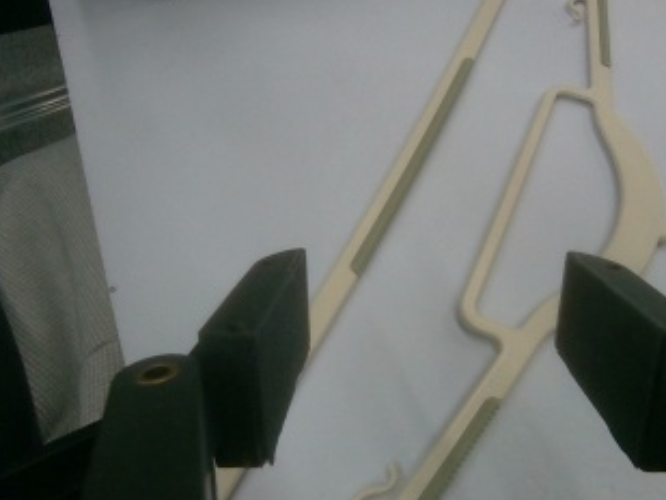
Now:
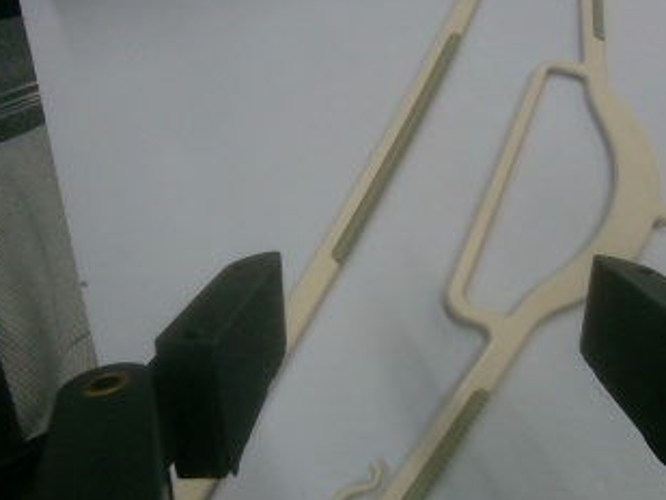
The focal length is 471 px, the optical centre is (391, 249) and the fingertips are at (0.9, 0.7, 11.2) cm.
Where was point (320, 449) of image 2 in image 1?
[337, 452]
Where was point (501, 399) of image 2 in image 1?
[512, 408]
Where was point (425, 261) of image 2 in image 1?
[440, 275]
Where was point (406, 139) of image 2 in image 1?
[421, 157]
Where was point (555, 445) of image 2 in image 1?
[563, 452]
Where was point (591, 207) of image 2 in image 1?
[598, 226]
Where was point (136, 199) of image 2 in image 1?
[163, 208]
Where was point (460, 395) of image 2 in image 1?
[472, 403]
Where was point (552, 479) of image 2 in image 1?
[561, 485]
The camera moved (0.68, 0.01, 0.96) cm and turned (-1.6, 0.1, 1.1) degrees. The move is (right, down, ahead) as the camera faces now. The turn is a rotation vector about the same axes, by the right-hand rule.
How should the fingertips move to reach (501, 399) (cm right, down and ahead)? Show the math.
In image 1: (512, 408)
Lens distortion: small
Without the rotation = (512, 408) rotated by (1.6, -0.1, -1.1) degrees = (513, 391)
Shift in x = 513 − 501 = 12 px
Pixels from centre = 513 − 391 = 122 px
Depth = (focal length × move right − pixels from centre × move ahead) / shift = (471 × 0.68 − 122 × 0.96) / 12 = (320.28 − 117.12) / 12 = 203.16 / 12 = 16.9 cm
Right of the camera = (x − centre x) × depth / focal length = (501 − 391) × 16.9 / 471 = 3.9 cm
Down from the camera = (y − centre y) × depth / focal length = (399 − 249) × 16.9 / 471 = 5.4 cm
Offset = (right, down, depth) − fingertips = (3.9, 5.4, 16.9) − (0.9, 0.7, 11.2) = (3.0, 4.7, 5.7) cm
Between the fingers? no
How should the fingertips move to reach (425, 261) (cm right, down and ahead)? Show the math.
In image 1: (440, 275)
Lens distortion: small, but the point shifts too little to triangulate reliably
Estimated depth ≈ 19.5 cm
Right of the camera = (x − centre x) × depth / focal length = (425 − 391) × 19.5 / 471 = 1.4 cm
Down from the camera = (y − centre y) × depth / focal length = (261 − 249) × 19.5 / 471 = 0.5 cm
Offset = (right, down, depth) − fingertips = (1.4, 0.5, 19.5) − (0.9, 0.7, 11.2) = (0.5, -0.2, 8.3) cm
Between the fingers? no
